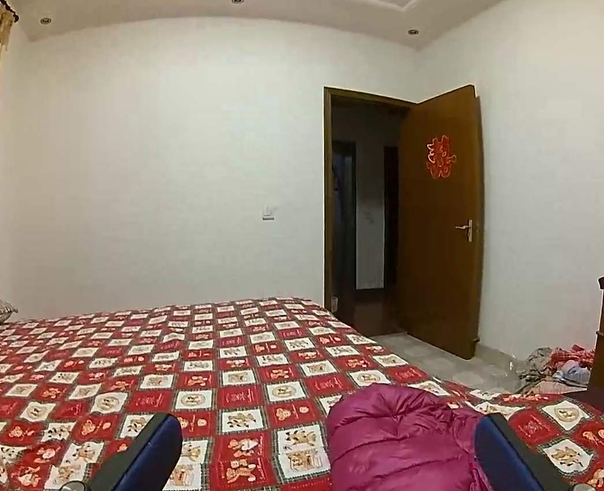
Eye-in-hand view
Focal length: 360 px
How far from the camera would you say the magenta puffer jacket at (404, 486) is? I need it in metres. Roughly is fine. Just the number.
0.3
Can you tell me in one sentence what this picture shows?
It shows a bedroom with a red-and-white patterned cover on the bed, a puffy magenta garment lying in front, and a brown door standing open against pale walls.
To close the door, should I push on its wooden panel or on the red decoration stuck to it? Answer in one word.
Panel
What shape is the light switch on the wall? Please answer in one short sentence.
The light switch is roughly square.
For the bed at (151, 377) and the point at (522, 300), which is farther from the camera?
point at (522, 300)
